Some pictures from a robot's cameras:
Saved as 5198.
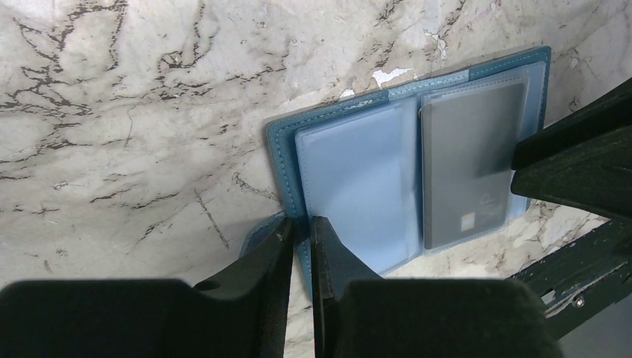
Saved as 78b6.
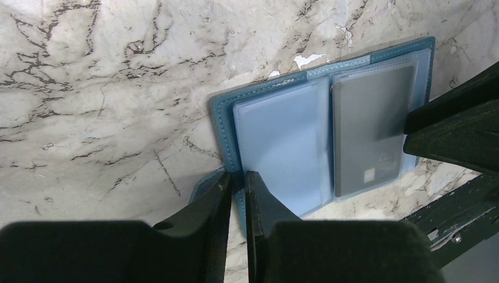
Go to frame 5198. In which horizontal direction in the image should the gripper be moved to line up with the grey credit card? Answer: Right.
